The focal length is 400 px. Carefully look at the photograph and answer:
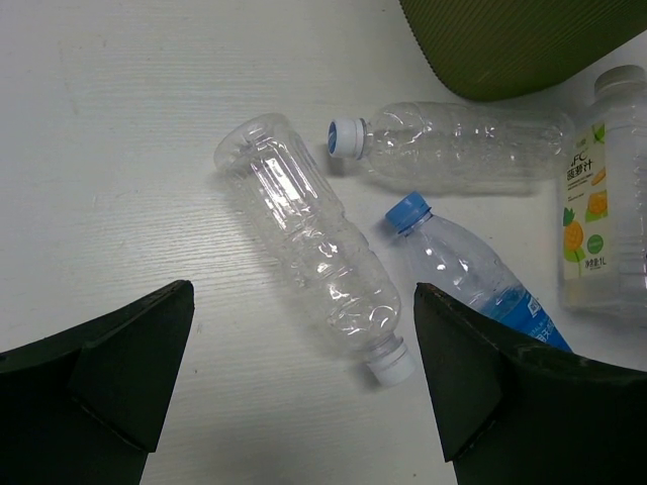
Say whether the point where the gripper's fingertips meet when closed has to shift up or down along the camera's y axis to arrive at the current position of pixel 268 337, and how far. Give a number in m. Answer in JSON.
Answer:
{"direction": "down", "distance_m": 0.053}

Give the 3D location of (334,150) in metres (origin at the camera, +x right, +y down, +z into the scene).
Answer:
(0.014, -0.074, 0.307)

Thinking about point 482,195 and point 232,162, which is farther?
point 482,195

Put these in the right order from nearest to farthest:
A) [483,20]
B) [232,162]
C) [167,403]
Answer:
[167,403] → [232,162] → [483,20]

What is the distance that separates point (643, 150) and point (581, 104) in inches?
4.72

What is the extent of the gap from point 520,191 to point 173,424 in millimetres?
363

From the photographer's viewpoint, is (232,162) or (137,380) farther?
(232,162)

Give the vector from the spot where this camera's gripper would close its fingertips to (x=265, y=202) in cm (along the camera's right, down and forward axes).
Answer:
(-3.0, -4.7, 12.9)

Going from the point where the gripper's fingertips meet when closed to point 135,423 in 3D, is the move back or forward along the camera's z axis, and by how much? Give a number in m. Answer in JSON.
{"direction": "back", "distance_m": 0.046}

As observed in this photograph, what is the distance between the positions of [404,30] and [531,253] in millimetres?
248

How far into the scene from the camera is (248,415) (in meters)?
0.287

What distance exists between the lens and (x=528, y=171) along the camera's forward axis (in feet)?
1.154

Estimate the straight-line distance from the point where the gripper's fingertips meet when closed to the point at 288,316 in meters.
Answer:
0.163

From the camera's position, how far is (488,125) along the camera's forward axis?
0.325 m

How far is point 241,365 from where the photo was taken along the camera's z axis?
0.293 metres

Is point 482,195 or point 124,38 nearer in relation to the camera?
point 124,38

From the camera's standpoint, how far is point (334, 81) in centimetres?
35.8

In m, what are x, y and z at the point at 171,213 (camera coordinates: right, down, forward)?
(-0.110, -0.025, 0.302)

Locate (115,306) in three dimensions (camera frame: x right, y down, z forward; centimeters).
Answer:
(-14.3, 4.3, 28.1)

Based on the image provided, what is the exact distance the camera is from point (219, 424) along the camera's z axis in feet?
0.923

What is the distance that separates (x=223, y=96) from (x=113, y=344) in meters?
0.282

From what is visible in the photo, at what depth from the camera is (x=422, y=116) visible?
0.989 feet

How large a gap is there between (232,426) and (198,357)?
0.181ft

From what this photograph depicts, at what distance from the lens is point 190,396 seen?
281mm

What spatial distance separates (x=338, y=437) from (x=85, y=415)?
0.824 ft

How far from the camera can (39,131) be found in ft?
0.957

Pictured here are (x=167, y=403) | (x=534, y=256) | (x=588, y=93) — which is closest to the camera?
(x=167, y=403)
